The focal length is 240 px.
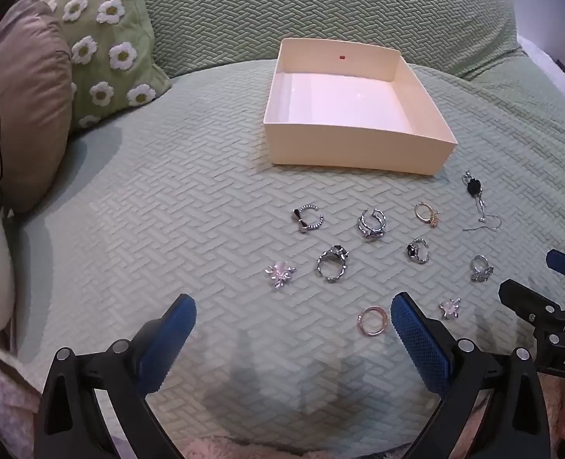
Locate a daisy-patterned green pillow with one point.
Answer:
(105, 48)

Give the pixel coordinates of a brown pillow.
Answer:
(27, 98)

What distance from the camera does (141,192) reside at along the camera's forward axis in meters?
0.213

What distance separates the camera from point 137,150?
243 millimetres

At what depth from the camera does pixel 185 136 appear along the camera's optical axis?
0.244 meters

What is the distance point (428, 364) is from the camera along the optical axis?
0.066 meters

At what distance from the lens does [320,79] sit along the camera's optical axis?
28.6 centimetres

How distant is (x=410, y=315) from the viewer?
0.283 feet

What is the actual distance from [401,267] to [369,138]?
0.348 feet

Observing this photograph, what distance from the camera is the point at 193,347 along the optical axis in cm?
15.1

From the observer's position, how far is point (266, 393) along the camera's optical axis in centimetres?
13.7

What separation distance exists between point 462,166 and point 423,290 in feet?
0.537

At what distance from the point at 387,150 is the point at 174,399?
26.6 cm

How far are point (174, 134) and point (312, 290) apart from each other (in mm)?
232

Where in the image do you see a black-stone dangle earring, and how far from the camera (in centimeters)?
[476, 197], 19.2 centimeters

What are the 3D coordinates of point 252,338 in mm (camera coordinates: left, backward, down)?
(21, -154, 76)

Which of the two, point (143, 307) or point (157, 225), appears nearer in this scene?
point (143, 307)

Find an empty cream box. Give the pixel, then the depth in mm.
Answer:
[353,147], 185 mm

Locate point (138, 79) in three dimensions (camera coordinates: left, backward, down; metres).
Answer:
(0.221, -0.260, -0.226)

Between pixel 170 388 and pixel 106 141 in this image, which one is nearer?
pixel 170 388

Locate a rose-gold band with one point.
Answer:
[372,320]

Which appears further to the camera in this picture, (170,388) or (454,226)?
(454,226)

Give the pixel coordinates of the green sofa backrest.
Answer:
(330, 5)
